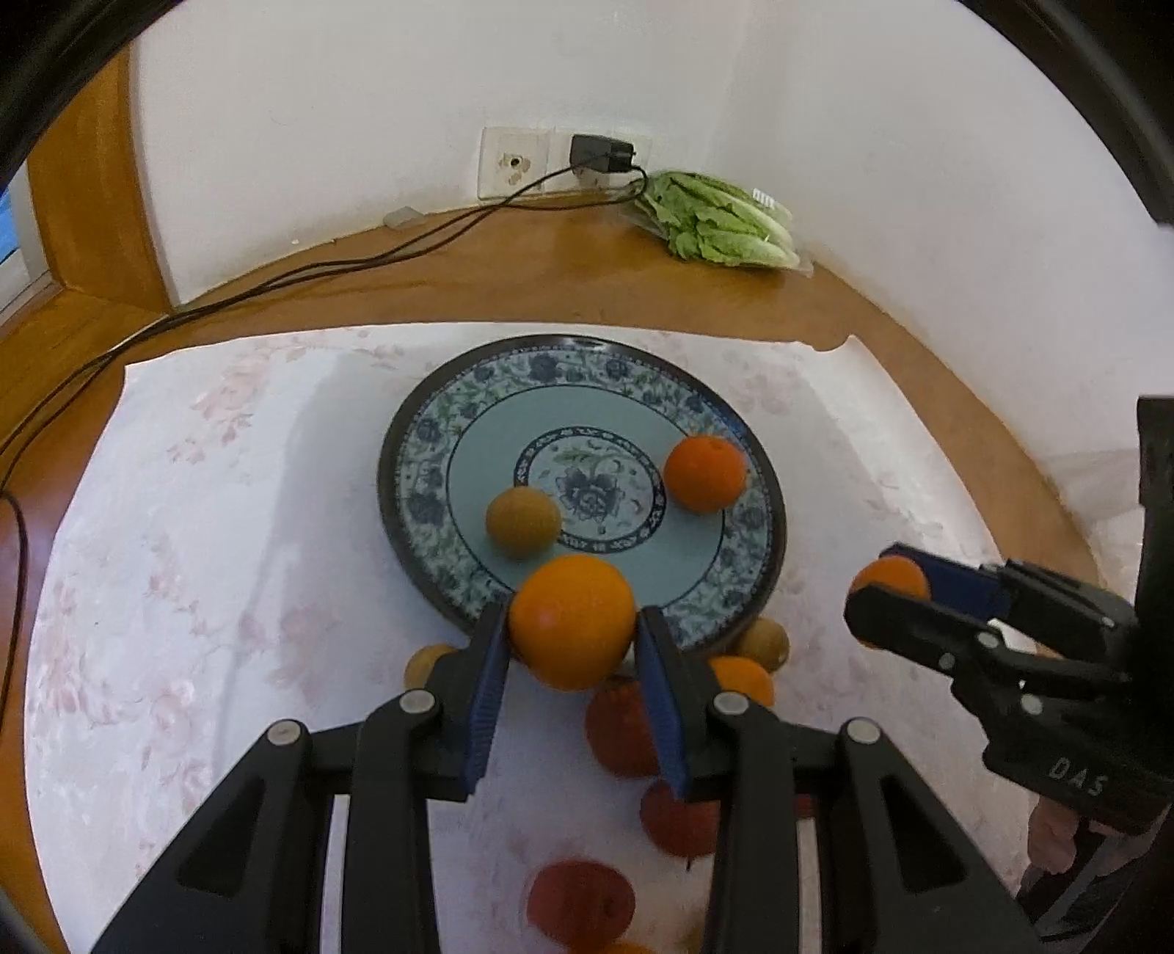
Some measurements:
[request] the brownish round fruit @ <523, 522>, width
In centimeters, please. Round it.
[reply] Approx. 3 centimeters.
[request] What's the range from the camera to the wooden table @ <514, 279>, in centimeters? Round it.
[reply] Approx. 32 centimeters.
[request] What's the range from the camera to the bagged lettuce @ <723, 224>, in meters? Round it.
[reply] Approx. 0.39 meters.
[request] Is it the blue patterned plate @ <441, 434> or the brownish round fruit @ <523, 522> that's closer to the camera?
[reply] The brownish round fruit.
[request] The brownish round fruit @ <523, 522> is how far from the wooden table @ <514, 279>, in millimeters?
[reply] Approx. 241 millimeters.
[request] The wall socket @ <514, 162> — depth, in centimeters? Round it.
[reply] Approx. 39 centimeters.
